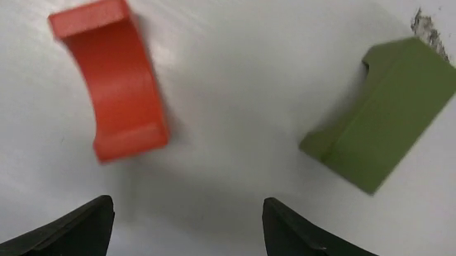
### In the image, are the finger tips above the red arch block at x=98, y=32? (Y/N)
N

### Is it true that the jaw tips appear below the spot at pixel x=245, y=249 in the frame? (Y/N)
N

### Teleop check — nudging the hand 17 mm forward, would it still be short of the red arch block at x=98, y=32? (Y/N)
Y

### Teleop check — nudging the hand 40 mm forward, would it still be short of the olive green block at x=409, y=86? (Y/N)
N

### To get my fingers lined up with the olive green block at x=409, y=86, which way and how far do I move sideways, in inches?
right: 3.5 in

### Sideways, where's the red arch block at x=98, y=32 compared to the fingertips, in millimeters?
left: 32 mm

